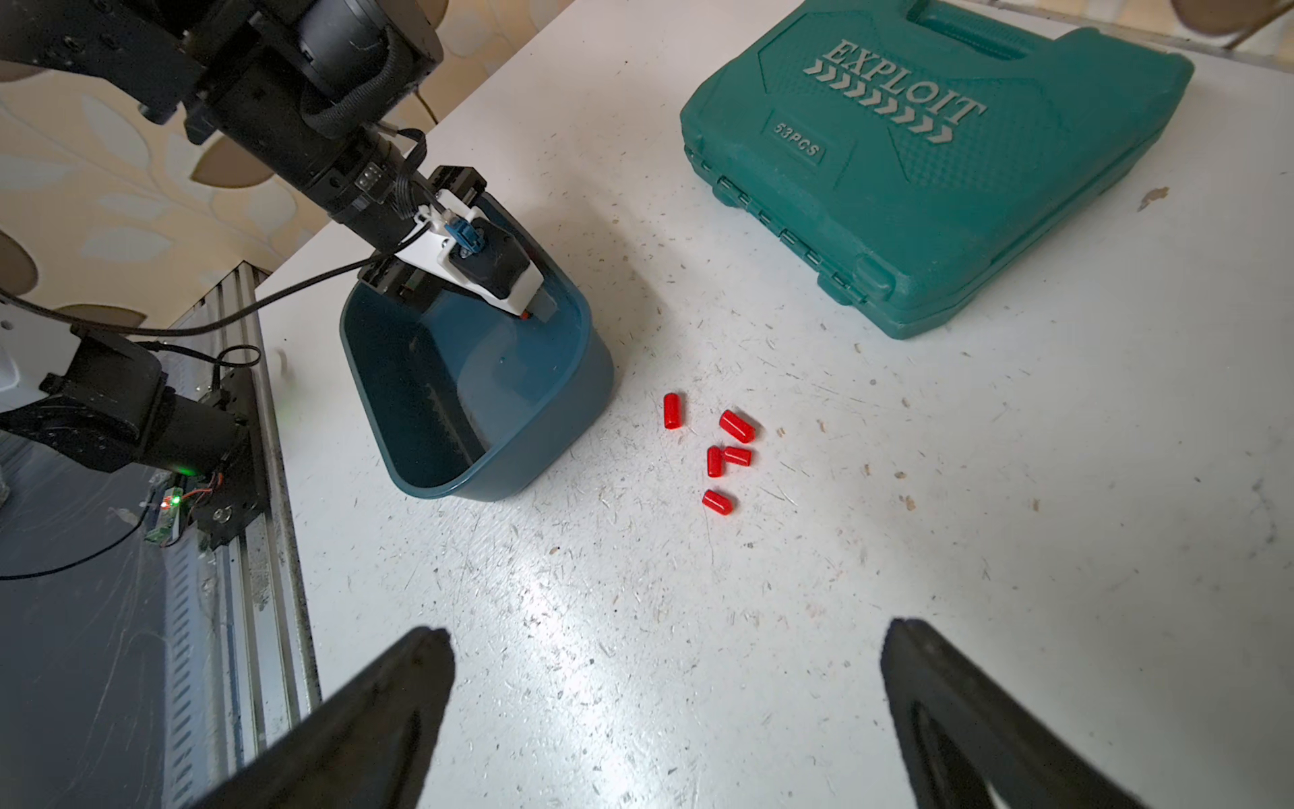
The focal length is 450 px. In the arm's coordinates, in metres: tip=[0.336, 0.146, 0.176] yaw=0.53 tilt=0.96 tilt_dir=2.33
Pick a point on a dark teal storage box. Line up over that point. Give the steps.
Dark teal storage box: pixel (910, 133)
Where the gripper would land: (758, 645)
Error right in the image ≈ 0.118 m
Error up in the image ≈ 0.252 m
Image right, in the arm's axes = (cos(yaw), sin(yaw)) = (cos(0.53), sin(0.53)) = (0.863, 0.506)
Image up, in the arm's axes = (-sin(yaw), cos(yaw)) = (-0.506, 0.863)
Move = error right × image right + error up × image up = 0.118 × (0.863, 0.506) + 0.252 × (-0.506, 0.863) = (-0.026, 0.277) m
New position = tip + move = (0.336, 0.146) + (-0.026, 0.277) = (0.310, 0.423) m
Distance to move = √((-0.026)² + 0.277²) = 0.278 m
Already lined up (within 0.02 m)? 0.278 ≥ 0.02, so no
